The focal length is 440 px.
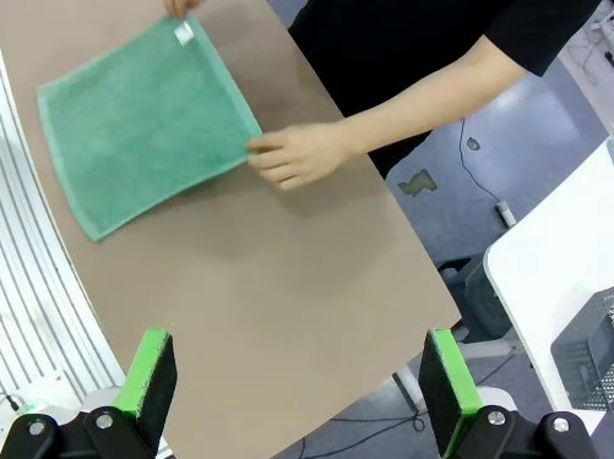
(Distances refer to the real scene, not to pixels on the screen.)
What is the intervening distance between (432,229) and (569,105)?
5.941 ft

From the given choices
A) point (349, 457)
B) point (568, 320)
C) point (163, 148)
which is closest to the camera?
point (163, 148)

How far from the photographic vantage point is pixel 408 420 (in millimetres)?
1728

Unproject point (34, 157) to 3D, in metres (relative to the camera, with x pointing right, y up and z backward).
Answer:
(-0.476, 0.127, -0.672)

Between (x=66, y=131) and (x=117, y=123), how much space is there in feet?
0.312

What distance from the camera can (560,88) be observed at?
2.829 metres

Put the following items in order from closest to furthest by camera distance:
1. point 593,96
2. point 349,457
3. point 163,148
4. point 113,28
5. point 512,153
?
point 163,148 < point 113,28 < point 349,457 < point 512,153 < point 593,96

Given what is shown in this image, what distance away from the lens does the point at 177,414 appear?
0.639 metres

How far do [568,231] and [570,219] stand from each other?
4.2 cm

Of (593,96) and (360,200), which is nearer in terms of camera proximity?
(360,200)

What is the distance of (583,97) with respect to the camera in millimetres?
2939

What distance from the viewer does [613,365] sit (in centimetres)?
100.3

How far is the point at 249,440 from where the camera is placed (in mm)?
662

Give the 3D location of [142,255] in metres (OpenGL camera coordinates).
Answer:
(-0.268, -0.043, -0.694)

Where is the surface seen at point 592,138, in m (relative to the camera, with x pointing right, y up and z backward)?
(2.133, 0.662, -2.791)

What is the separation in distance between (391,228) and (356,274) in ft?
0.416

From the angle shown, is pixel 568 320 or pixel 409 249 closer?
pixel 409 249

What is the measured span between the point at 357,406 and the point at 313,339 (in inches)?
43.02

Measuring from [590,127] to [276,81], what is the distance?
2972mm

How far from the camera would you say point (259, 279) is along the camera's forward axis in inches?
29.45

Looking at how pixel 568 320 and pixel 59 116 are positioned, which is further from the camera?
pixel 568 320

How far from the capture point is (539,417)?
190.4 cm

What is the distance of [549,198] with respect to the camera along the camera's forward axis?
107.0 cm
